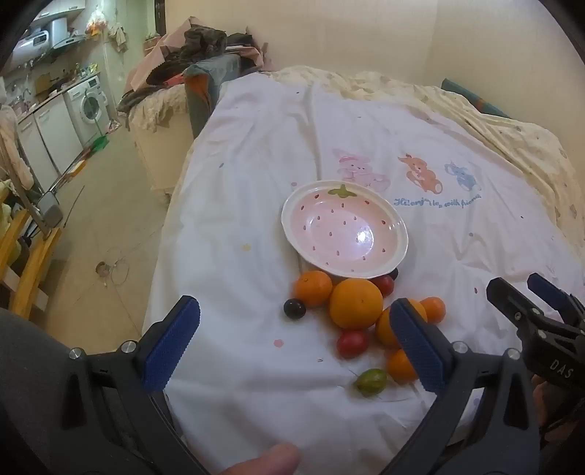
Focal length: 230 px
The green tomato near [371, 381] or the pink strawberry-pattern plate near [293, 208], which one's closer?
green tomato

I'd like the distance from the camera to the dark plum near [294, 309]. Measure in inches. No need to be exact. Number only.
9

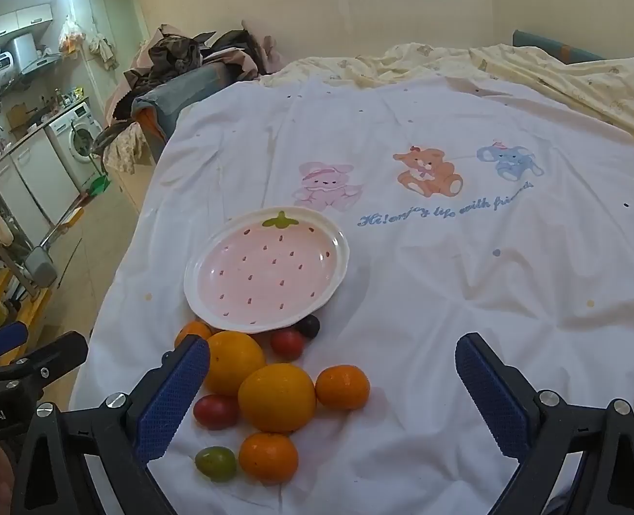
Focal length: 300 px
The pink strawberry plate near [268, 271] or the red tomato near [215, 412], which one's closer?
red tomato

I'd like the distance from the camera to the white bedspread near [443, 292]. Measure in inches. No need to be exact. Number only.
11

